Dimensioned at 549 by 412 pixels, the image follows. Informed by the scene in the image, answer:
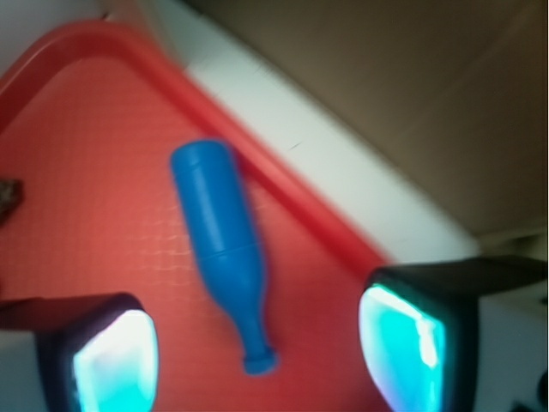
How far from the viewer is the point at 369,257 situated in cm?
16.7

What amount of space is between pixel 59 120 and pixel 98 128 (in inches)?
1.30

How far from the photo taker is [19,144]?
19.8 cm

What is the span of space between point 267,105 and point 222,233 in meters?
0.100

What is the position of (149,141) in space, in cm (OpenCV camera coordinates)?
(-7.8, -4.8, 19.7)

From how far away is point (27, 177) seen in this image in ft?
0.636

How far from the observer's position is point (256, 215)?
18.7 centimetres

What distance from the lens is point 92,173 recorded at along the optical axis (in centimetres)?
19.3

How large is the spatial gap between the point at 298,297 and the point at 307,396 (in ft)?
0.202

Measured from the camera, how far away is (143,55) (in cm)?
19.5

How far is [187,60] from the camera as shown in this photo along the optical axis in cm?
20.9

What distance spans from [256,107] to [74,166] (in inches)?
5.37

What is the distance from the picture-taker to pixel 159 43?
201 millimetres

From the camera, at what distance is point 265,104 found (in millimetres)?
202

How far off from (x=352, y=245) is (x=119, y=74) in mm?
205

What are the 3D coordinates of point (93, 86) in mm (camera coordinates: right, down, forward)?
(-125, -93, 203)

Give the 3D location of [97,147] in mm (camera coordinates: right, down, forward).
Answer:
(-116, -45, 196)

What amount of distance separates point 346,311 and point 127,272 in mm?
144
